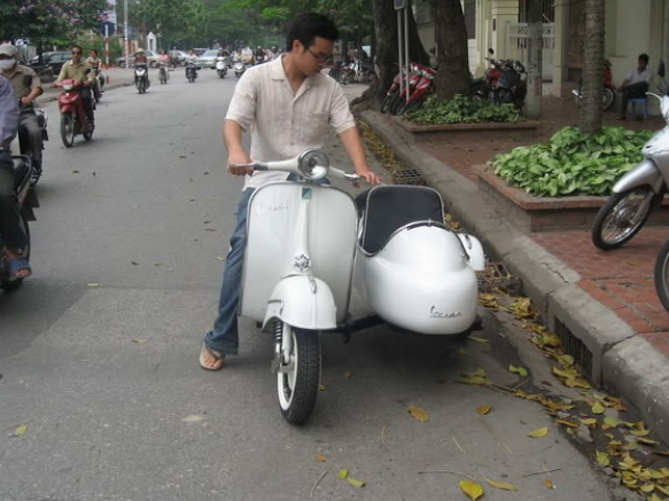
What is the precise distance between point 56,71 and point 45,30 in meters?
9.38

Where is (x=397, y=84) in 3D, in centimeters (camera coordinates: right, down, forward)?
(127, -335, 1836)

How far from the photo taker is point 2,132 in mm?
5606

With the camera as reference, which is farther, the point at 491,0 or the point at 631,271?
the point at 491,0

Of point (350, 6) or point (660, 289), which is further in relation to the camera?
point (350, 6)

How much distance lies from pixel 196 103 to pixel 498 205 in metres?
17.6

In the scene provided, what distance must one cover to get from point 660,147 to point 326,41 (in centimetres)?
308

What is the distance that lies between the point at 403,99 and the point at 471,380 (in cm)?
1329

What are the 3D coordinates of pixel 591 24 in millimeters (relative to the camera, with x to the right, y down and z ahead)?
(2283, -2007, 8075)

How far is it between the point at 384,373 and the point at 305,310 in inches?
40.8

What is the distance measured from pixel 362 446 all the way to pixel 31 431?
1452 millimetres

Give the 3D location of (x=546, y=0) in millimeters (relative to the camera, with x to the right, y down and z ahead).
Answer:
(6844, -8063, 29311)

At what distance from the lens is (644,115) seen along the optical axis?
16.5 m

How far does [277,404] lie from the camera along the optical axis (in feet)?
14.5

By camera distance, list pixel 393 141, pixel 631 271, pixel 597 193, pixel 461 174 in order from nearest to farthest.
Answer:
pixel 631 271 → pixel 597 193 → pixel 461 174 → pixel 393 141

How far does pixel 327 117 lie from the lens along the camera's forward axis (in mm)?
4755

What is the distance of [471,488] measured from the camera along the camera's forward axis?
3.61m

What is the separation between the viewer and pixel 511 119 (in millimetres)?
13512

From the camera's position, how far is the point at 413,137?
13357mm

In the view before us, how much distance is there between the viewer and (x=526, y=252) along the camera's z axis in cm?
672

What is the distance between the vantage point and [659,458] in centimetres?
395

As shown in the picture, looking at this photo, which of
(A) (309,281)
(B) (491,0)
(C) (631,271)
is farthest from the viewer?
(B) (491,0)

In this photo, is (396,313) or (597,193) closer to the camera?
(396,313)
